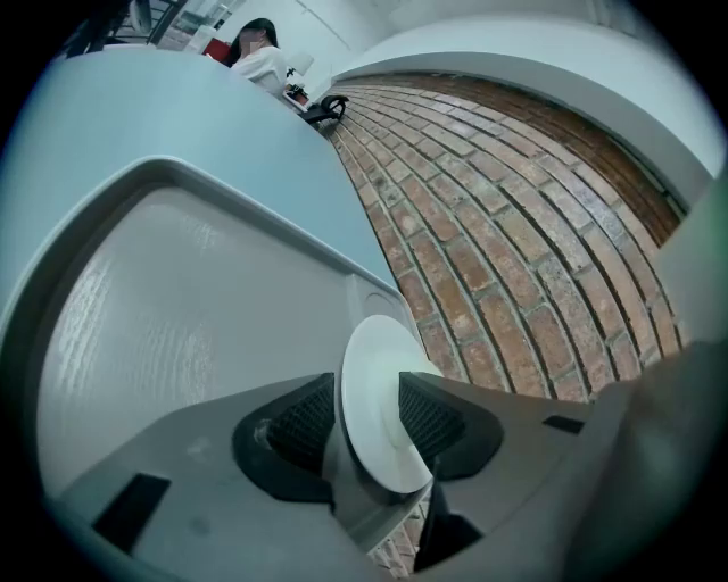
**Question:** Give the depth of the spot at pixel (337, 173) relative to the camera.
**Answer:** roughly 50.8 cm

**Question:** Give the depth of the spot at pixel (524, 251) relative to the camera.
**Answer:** roughly 24.0 cm

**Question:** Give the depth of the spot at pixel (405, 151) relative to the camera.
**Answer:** roughly 46.5 cm

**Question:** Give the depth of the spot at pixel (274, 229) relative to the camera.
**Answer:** roughly 12.6 cm

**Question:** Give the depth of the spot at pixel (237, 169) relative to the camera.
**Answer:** roughly 15.4 cm

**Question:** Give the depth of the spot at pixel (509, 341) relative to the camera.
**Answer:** roughly 23.0 cm

